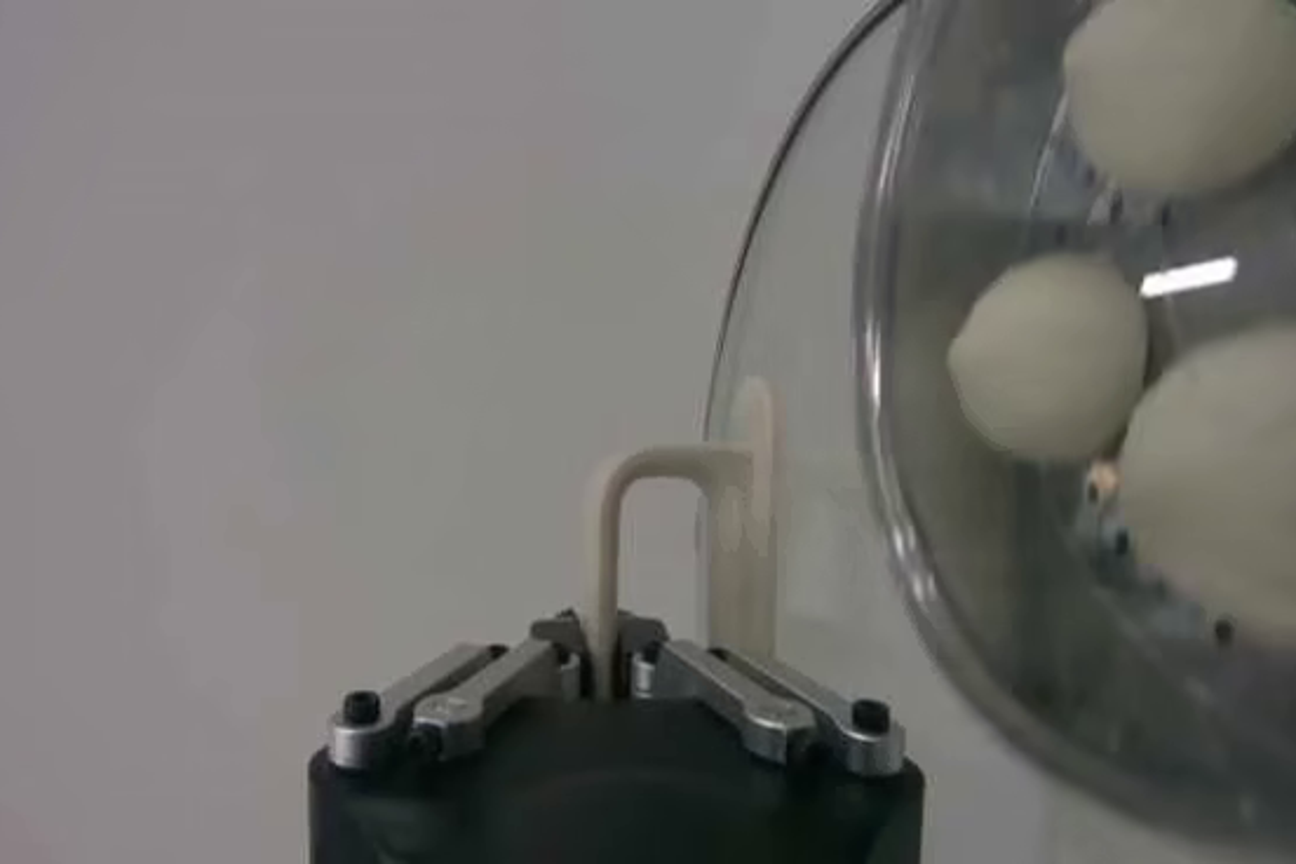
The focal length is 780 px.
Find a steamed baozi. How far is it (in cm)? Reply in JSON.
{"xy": [1048, 355], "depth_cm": 28.2}
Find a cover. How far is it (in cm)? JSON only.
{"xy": [820, 355], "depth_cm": 51.2}
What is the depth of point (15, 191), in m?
0.511
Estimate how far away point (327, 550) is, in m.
0.511
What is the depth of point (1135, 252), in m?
0.280
